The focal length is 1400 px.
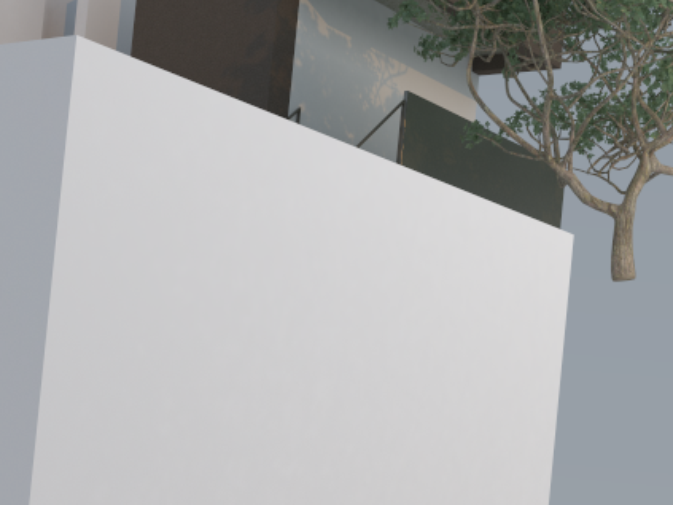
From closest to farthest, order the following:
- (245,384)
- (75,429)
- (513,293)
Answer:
(75,429)
(245,384)
(513,293)

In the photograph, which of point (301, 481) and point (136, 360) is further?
point (301, 481)

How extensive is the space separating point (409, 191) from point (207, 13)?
6.70 metres

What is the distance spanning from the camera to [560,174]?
35.0ft

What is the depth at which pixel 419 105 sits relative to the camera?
12.6 meters

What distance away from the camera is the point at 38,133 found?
5259 millimetres

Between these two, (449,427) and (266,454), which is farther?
(449,427)

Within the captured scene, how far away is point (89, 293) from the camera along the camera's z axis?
526 centimetres

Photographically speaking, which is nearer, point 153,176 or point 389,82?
point 153,176

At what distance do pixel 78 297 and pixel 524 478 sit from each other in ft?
12.3

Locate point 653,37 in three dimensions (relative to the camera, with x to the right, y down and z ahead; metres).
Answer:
(2.21, -1.49, 10.09)

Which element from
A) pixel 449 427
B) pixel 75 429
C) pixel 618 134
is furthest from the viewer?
pixel 618 134

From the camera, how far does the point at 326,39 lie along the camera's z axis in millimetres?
13472

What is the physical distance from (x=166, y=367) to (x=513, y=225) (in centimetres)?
297

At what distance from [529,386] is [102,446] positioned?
3.50m

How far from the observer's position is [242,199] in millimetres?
6003

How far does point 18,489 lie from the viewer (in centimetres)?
504

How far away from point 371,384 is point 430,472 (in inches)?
29.6

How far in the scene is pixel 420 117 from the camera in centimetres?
1265

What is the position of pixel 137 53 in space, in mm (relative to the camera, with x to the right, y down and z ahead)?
(-1914, -1894, 13762)

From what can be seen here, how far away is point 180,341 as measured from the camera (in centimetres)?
568

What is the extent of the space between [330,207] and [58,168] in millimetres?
1679

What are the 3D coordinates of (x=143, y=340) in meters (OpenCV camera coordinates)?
(-0.76, 0.34, 5.50)
